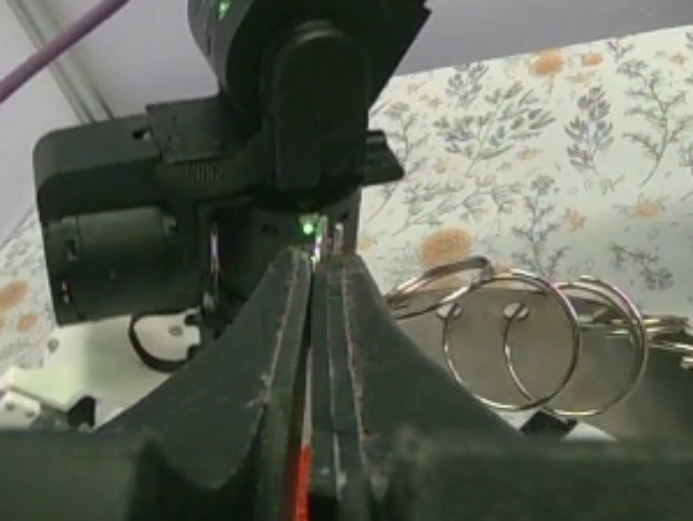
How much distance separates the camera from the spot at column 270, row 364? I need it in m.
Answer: Around 0.095 m
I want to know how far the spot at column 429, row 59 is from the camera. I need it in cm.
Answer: Around 88.3 cm
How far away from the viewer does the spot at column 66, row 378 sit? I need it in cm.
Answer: Around 37.7 cm
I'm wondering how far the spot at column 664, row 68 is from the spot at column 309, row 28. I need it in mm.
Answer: Around 507 mm
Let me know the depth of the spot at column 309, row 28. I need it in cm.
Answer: Around 27.4 cm
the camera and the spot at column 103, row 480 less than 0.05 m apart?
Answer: Yes
